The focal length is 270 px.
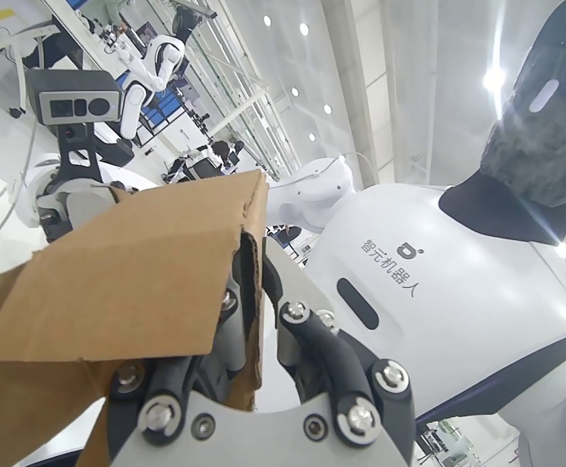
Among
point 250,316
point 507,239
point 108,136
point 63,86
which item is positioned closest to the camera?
point 250,316

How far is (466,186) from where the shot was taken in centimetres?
35.2

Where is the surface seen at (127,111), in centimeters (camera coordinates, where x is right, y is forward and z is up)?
(-136.5, 224.2, 108.7)

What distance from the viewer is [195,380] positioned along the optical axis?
7.0cm

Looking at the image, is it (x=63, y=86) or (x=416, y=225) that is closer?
(x=63, y=86)

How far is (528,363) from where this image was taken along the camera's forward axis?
0.792 feet

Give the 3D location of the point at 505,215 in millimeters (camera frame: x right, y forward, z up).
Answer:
(249, 309, 20)

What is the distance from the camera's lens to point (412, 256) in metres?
0.288

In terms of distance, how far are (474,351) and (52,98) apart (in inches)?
16.19

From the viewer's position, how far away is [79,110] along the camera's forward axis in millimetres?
206

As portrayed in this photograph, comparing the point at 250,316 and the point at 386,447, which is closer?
the point at 386,447

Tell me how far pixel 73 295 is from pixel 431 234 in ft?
1.043

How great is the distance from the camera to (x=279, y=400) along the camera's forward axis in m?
0.347

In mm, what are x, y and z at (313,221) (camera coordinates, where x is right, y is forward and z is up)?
(56, 502, 22)

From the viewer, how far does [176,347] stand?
0.064m

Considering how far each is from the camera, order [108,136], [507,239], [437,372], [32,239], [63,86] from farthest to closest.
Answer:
[108,136]
[32,239]
[507,239]
[437,372]
[63,86]

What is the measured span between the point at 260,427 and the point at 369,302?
266 mm

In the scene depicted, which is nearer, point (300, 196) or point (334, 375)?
point (334, 375)

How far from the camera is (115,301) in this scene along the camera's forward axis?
7.0cm

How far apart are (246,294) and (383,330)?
0.225m

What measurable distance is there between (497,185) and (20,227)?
2.434ft

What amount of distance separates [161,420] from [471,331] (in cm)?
27.9

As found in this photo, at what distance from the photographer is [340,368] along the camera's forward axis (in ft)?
0.235
